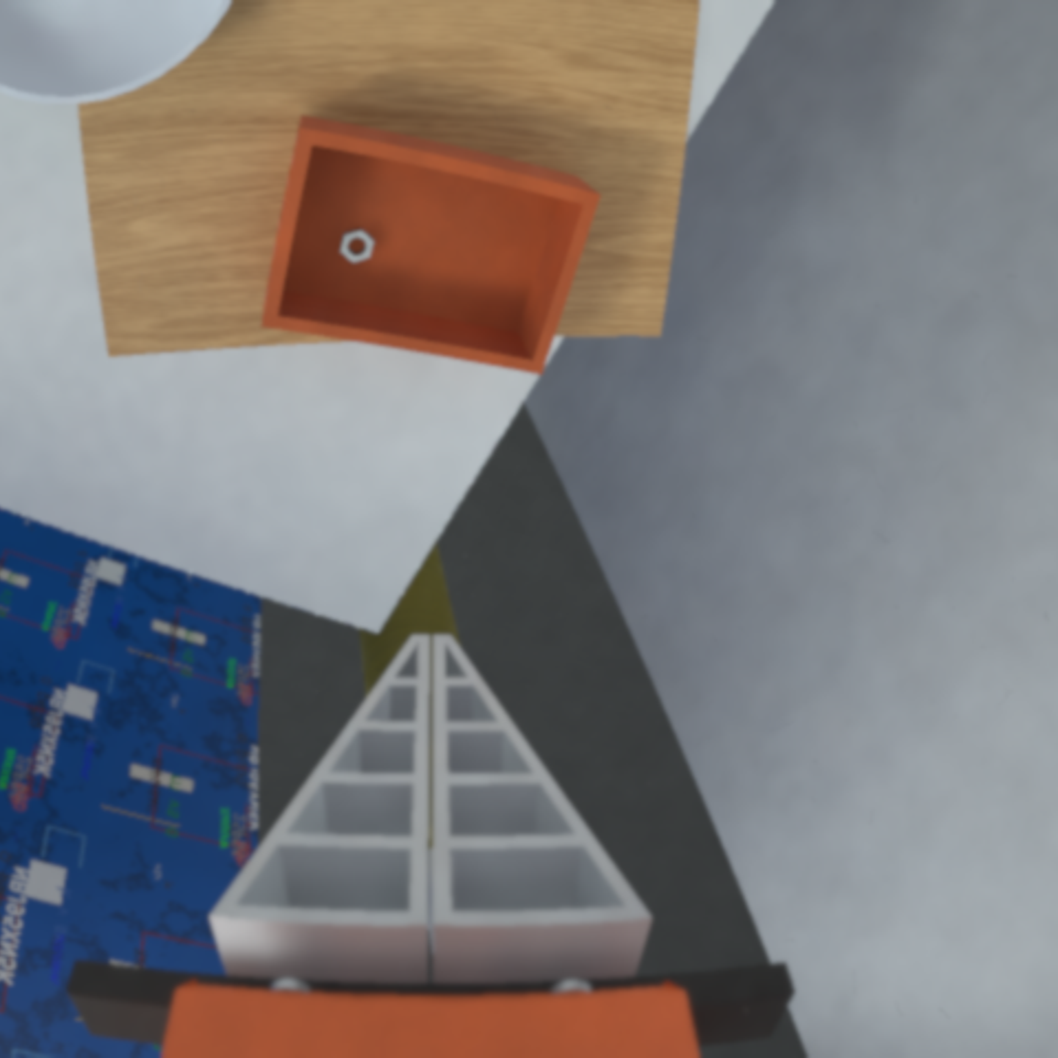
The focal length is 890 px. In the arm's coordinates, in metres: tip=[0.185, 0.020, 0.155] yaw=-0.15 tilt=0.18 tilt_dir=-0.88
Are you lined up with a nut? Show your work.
Nut: pixel (355, 234)
Where the gripper would land: (358, 262)
Offset right in the image ≈ -0.001 m
Offset up in the image ≈ 0.015 m
Image right, in the arm's axes = (cos(yaw), sin(yaw)) = (cos(-0.15), sin(-0.15)) = (0.989, -0.149)
Image up, in the arm's axes = (-sin(yaw), cos(yaw)) = (0.149, 0.989)
Move = offset right × image right + offset up × image up = -0.001 × (0.989, -0.149) + 0.015 × (0.149, 0.989) = (0.001, 0.015) m
Goal = tip + move = (0.185, 0.020) + (0.001, 0.015) = (0.186, 0.035) m
Distance to move = √(0.001² + 0.015²) = 0.015 m
Lined up (within 0.02 m)? 0.015 < 0.02, so yes
